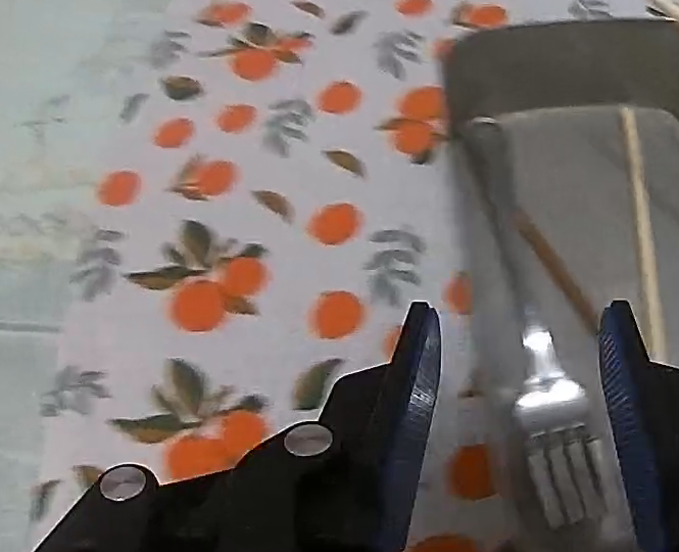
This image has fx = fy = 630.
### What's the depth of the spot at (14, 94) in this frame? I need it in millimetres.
368 mm.

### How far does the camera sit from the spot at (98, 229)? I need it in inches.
11.5 in.

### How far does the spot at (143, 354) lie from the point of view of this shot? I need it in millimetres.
256 mm.

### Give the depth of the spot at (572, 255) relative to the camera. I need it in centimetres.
23.8 cm.

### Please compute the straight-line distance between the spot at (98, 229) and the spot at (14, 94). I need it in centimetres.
15.7 cm.

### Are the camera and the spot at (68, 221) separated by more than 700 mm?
No.

